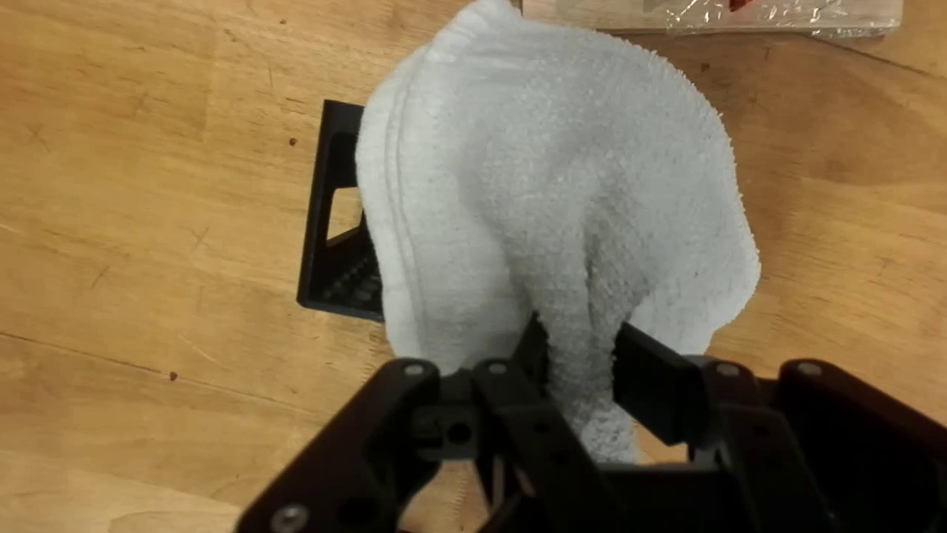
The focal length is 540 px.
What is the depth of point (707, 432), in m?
0.10
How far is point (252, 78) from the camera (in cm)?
32.0
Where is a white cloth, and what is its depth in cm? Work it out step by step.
Location: (544, 154)
Opposite edges: (476, 359), (638, 46)
Span in pixels = sqrt((638 - 476)**2 + (359 - 46)**2) = 352 px
Actual span ~ 10.1 cm
Depth = focal length * actual span / span in pixels = 540 * 10.1 / 352 = 15.5 cm
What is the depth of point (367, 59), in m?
0.32
